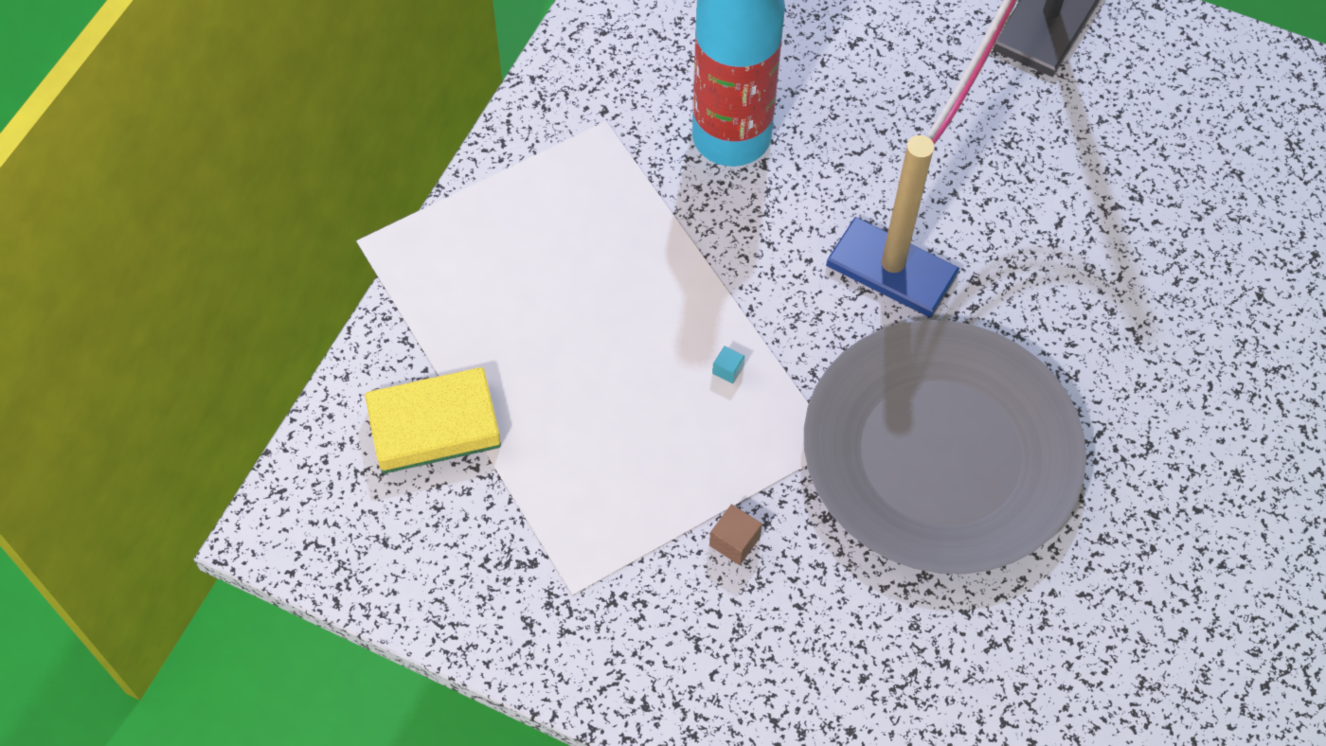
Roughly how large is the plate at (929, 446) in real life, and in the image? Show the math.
True size ≈ 23.8 cm
Edges: (804, 446), (1084, 446)
Size in the image = 1084 − 804 = 280 px
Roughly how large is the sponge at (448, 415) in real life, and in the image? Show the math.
True size ≈ 10.4 cm
Edges: (372, 433), (492, 406)
Size in the image = √((492 − 372)² + (433 − 406)²) = 123 px
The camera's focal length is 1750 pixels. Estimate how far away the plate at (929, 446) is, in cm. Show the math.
Distance from the camera = focal length × true size / size in the image = 1750 × 23.8 / 280 = 148.8 cm
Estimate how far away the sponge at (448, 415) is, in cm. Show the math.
Distance from the camera = focal length × true size / size in the image = 1750 × 10.4 / 123 = 148.0 cm
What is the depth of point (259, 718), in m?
2.131
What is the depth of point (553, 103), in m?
1.681
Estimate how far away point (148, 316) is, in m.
1.782
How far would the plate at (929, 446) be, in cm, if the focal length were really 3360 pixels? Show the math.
Distance from the camera = focal length × true size / size in the image = 3360 × 23.8 / 280 = 285.6 cm
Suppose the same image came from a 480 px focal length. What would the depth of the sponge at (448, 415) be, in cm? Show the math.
Distance from the camera = focal length × true size / size in the image = 480 × 10.4 / 123 = 40.6 cm
